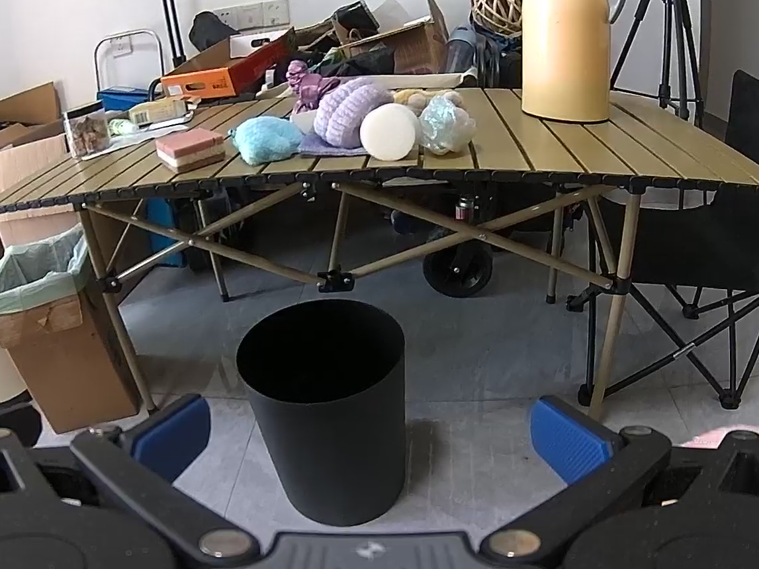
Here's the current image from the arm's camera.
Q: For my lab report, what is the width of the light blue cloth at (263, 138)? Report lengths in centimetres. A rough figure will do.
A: 8
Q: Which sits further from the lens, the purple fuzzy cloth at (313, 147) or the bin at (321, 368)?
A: bin
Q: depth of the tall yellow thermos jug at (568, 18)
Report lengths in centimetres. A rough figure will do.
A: 59
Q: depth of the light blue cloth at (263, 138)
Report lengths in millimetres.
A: 559
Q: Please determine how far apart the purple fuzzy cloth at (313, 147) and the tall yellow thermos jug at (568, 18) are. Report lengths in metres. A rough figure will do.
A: 0.41
